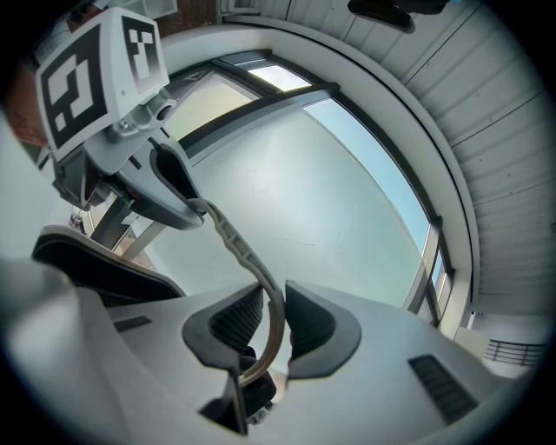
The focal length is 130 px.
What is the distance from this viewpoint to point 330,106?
2.841 ft

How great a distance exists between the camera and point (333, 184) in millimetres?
680

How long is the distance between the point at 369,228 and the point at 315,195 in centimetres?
38.7

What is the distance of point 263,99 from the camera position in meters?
0.585

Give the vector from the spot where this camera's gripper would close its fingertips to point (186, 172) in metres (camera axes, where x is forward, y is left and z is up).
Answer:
(0.023, 0.097, 0.107)

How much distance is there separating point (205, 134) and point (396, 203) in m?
1.276

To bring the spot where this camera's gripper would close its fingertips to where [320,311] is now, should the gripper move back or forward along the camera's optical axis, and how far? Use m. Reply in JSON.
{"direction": "back", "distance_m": 0.048}

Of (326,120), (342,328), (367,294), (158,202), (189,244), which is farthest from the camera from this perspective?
(326,120)

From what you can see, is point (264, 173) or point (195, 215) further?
point (264, 173)

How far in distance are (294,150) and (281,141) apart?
97mm

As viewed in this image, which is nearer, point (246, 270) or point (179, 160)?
point (179, 160)

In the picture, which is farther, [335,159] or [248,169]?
[335,159]

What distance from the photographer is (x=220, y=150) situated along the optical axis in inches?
23.91

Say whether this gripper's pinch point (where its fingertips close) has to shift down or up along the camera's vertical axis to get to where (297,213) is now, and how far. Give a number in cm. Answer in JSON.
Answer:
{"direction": "up", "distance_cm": 8.2}

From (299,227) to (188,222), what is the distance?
518mm

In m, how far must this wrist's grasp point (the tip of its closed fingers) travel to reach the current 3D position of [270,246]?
0.457

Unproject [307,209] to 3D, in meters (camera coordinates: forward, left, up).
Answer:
(0.623, -0.149, 0.046)

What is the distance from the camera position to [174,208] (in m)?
0.101

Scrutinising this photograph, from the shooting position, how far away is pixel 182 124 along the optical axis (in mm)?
715

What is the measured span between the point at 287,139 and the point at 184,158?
70.3cm

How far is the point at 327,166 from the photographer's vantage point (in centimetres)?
69.9

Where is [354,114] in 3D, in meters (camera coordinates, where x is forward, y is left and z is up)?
(0.898, -0.705, 0.954)

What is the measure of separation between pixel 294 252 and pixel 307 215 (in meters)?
0.186

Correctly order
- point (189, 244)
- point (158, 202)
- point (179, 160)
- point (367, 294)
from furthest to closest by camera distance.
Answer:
point (367, 294), point (189, 244), point (179, 160), point (158, 202)

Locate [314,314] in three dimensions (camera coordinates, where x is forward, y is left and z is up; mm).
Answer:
(61, -21, -52)

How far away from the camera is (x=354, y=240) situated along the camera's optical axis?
2.093ft

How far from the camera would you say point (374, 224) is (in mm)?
685
